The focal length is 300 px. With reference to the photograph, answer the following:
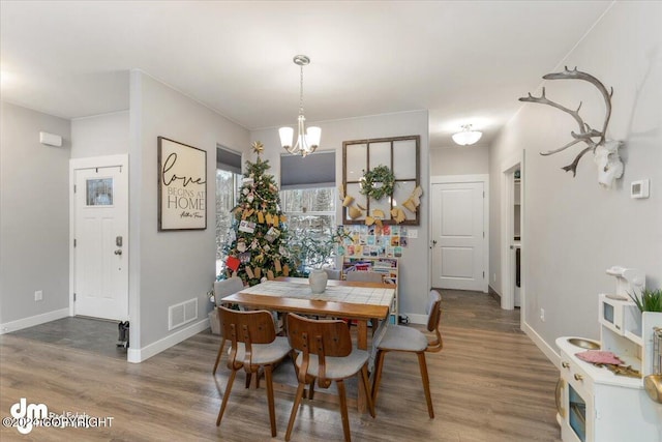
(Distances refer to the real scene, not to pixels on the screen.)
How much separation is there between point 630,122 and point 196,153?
3813mm

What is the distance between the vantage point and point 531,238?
3.26 m

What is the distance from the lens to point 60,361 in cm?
275

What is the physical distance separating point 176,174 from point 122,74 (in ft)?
3.43

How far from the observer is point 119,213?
12.5ft

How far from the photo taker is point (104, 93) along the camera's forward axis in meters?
3.33

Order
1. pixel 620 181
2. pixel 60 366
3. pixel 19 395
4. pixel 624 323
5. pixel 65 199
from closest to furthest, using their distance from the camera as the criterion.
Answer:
1. pixel 624 323
2. pixel 620 181
3. pixel 19 395
4. pixel 60 366
5. pixel 65 199

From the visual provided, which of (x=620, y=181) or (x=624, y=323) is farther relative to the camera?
(x=620, y=181)

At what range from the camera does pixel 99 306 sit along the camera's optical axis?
397 centimetres

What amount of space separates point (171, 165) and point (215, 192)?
2.62 feet

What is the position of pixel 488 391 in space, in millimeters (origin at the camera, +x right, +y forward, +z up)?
(1215, 2275, -1315)

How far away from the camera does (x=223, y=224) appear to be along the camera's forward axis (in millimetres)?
4238

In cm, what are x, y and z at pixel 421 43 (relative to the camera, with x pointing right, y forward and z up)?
(73, 238, 142)

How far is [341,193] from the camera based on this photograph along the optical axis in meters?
4.12

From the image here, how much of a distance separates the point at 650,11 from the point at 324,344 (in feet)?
8.37

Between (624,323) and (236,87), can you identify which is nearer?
(624,323)

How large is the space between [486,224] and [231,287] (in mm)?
4688

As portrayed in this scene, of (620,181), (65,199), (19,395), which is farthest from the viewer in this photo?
(65,199)

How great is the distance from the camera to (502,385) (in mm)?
2361

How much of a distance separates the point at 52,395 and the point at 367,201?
356 centimetres

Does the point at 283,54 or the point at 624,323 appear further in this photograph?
the point at 283,54

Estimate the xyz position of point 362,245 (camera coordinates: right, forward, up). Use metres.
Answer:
(0.44, 4.07, -0.34)

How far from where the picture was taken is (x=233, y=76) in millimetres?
2902
